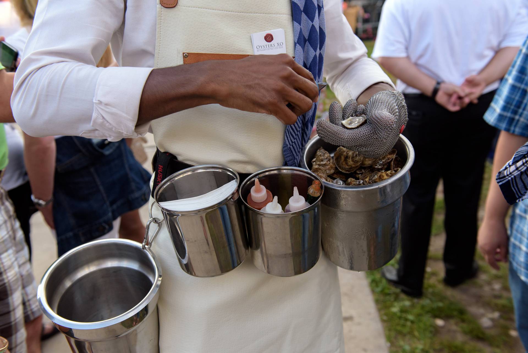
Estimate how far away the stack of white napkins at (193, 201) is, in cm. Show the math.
Edges: (160, 206), (237, 183)
True size ≈ 18.0 cm
Size in the image = √((237 - 160)² + (206 - 183)²) = 80 px
Focal length ≈ 380 px
Depth = focal length × true size / size in the image = 380 × 18.0 / 80 = 85.5 cm
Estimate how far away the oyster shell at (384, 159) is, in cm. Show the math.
Edges: (372, 167), (396, 151)
True size ≈ 7.9 cm
Size in the image = √((396 - 372)² + (167 - 151)²) = 29 px
Depth = focal length × true size / size in the image = 380 × 7.9 / 29 = 103.5 cm
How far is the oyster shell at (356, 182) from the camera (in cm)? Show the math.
Edges: (345, 182), (363, 182)
True size ≈ 4.8 cm
Size in the image = 363 - 345 = 18 px
Depth = focal length × true size / size in the image = 380 × 4.8 / 18 = 101.3 cm
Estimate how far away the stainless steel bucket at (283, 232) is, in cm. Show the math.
Edges: (280, 167), (280, 276)
True size ≈ 27.2 cm
Size in the image = 276 - 167 = 109 px
Depth = focal length × true size / size in the image = 380 × 27.2 / 109 = 94.8 cm
